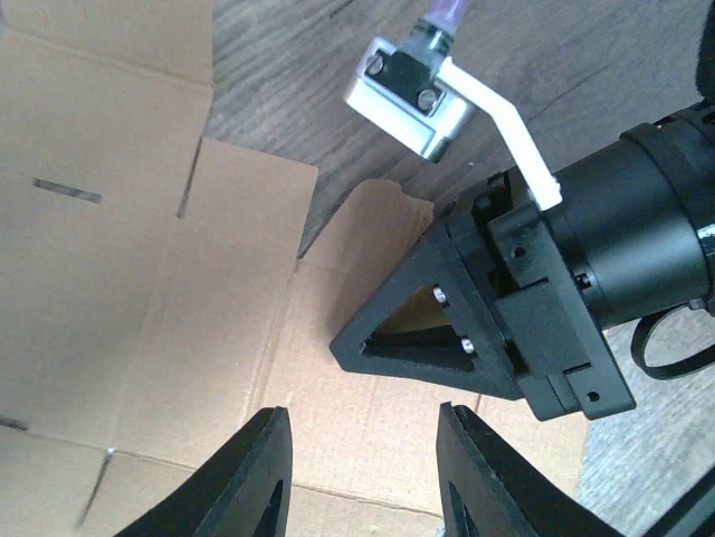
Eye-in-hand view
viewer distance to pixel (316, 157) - 0.212 meters
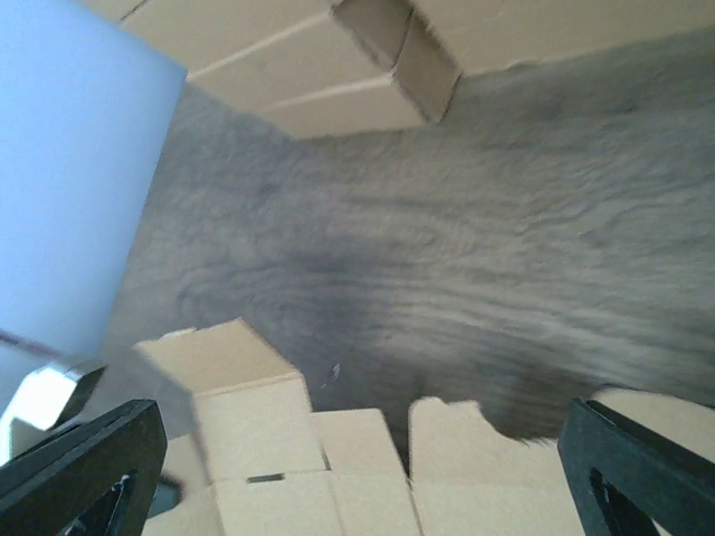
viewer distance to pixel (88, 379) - 0.303 meters
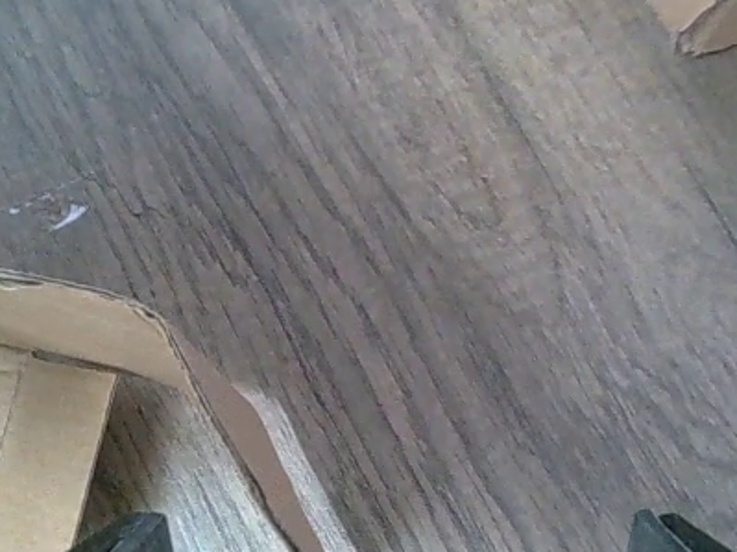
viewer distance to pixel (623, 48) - 0.247 meters
